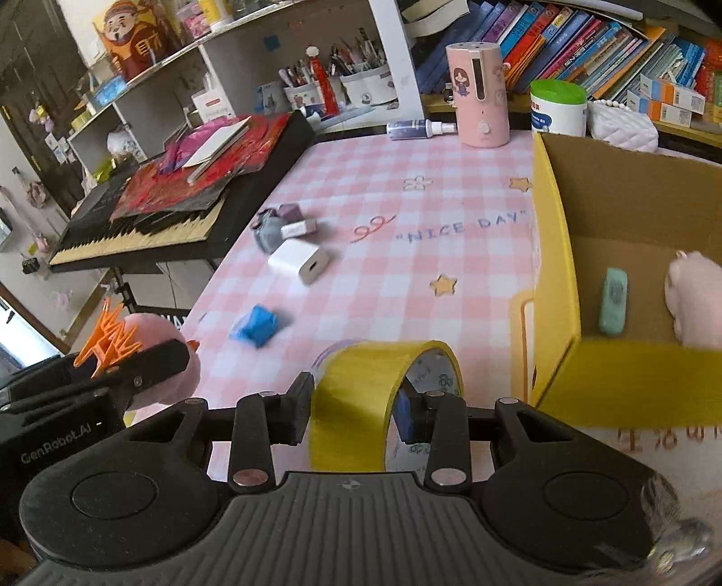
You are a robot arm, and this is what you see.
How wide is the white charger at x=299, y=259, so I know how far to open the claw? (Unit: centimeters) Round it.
The white charger at x=299, y=259: about 6 centimeters.
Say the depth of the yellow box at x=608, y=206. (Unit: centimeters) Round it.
Around 25 centimeters.
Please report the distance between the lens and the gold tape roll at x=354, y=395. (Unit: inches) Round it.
Approximately 5 inches.
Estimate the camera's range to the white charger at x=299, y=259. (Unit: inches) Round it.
Its depth is about 14 inches.
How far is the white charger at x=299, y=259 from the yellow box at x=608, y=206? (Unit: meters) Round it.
About 0.33 meters.
